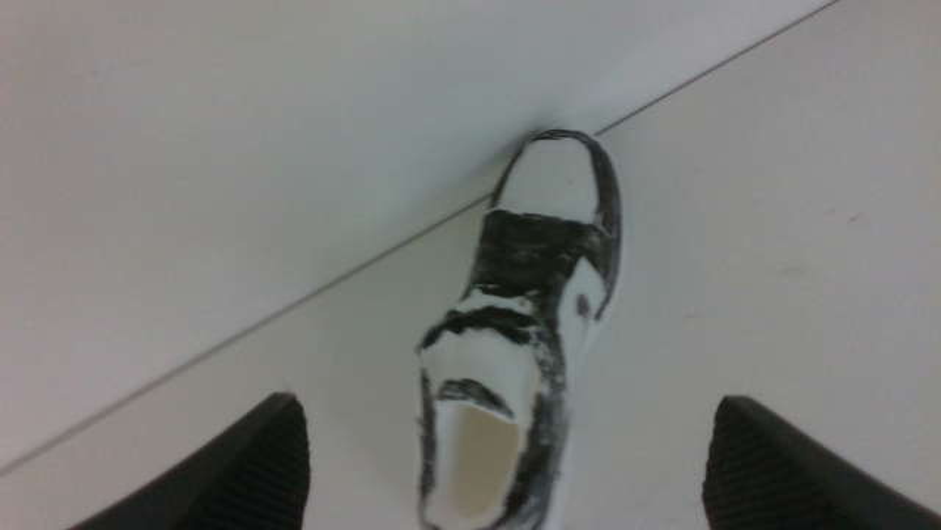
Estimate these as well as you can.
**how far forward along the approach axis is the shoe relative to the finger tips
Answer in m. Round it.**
0.08

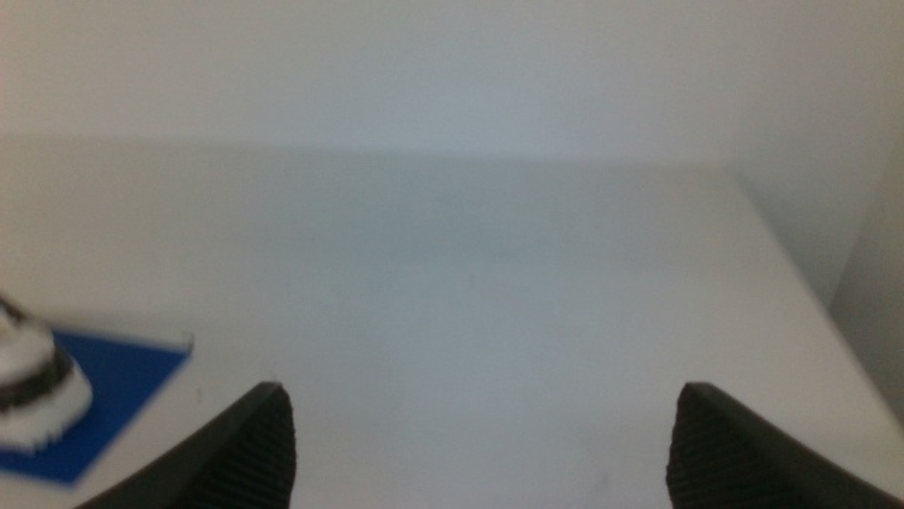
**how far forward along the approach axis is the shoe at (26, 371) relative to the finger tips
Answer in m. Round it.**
0.17

